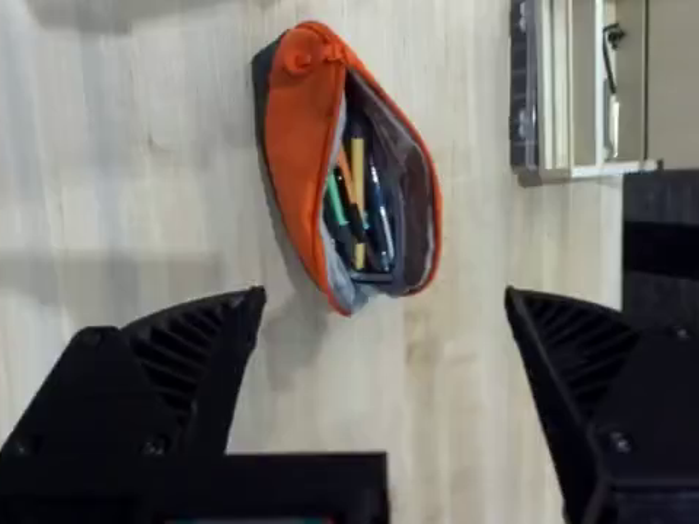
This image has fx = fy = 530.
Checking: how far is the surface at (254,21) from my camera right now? 42.8 centimetres
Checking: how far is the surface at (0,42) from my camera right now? 36.4 centimetres
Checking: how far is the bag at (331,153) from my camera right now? 36.7 centimetres
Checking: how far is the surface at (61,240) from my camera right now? 39.1 centimetres
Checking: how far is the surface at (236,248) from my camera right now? 44.3 centimetres
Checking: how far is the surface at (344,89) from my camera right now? 40.0 centimetres
